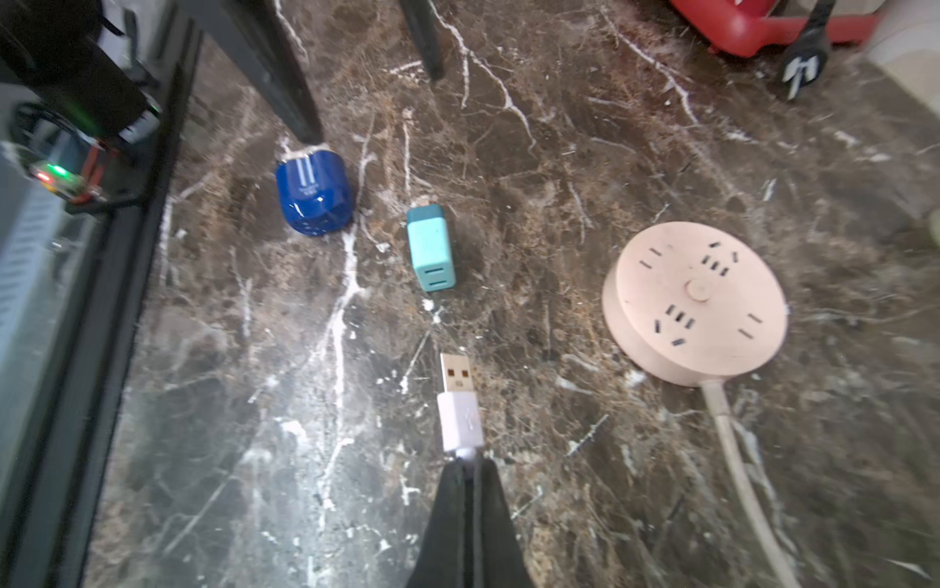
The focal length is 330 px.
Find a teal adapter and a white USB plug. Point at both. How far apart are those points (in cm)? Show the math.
Teal adapter: at (432, 262), depth ≈ 21.5 cm
White USB plug: at (461, 425), depth ≈ 10.0 cm
Difference across the image ≈ 6.0 cm
Depth difference = 21.5 - 10.0 = 11.5 cm
Total distance = √(difference across the image² + depth difference²) = √(6.0² + 11.5²) = 13.0 cm
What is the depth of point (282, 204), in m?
0.259
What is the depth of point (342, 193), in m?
0.262
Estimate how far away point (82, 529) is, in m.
0.195
